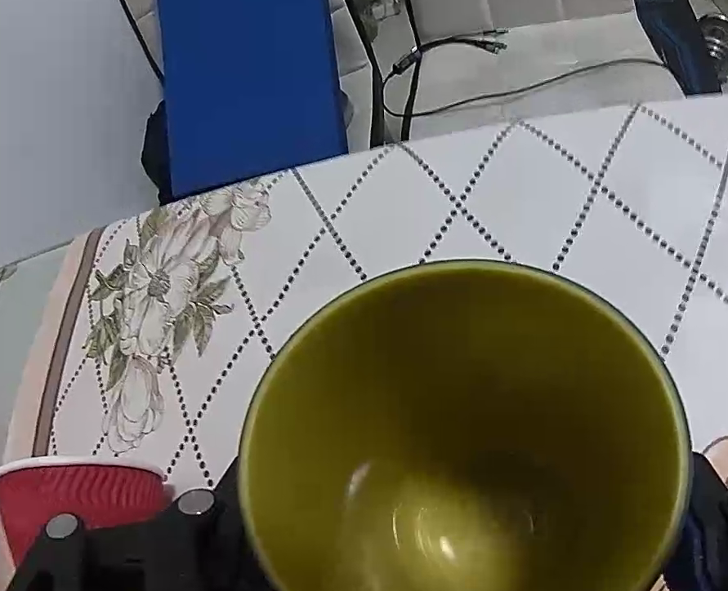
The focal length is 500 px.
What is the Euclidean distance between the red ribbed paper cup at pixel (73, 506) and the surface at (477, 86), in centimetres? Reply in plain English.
The red ribbed paper cup at pixel (73, 506) and the surface at (477, 86) are 74.3 cm apart.
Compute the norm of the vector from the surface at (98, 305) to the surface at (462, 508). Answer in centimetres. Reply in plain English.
Measured point to point, the surface at (98, 305) and the surface at (462, 508) are 29.0 cm apart.
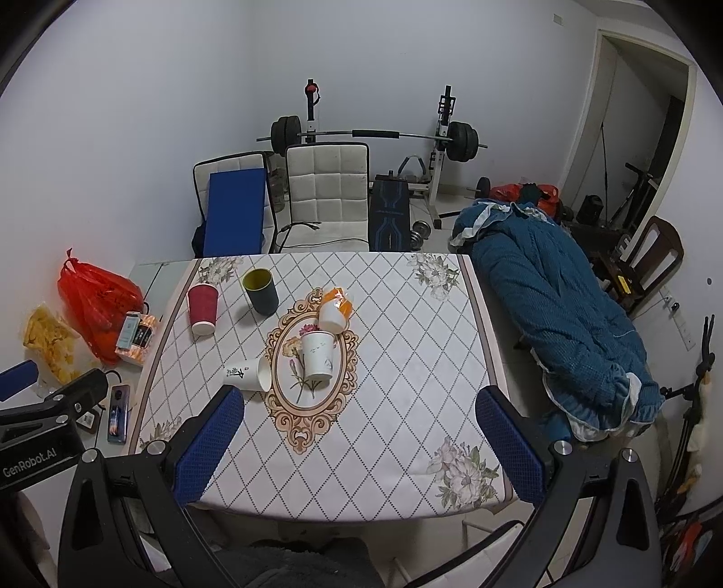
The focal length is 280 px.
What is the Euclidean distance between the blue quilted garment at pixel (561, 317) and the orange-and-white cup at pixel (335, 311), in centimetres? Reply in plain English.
The blue quilted garment at pixel (561, 317) and the orange-and-white cup at pixel (335, 311) are 107.6 cm apart.
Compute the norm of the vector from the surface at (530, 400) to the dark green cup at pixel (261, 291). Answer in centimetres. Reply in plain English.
Measured point to point, the surface at (530, 400) and the dark green cup at pixel (261, 291) are 141.3 cm apart.
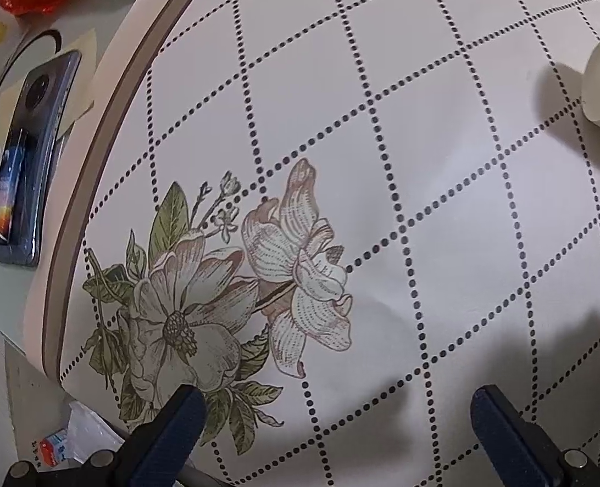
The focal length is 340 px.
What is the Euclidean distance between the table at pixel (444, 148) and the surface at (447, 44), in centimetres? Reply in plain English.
The table at pixel (444, 148) and the surface at (447, 44) are 6.3 cm apart.
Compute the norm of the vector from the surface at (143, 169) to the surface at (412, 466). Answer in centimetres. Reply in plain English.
Measured point to point, the surface at (143, 169) and the surface at (412, 466) are 20.9 cm apart.
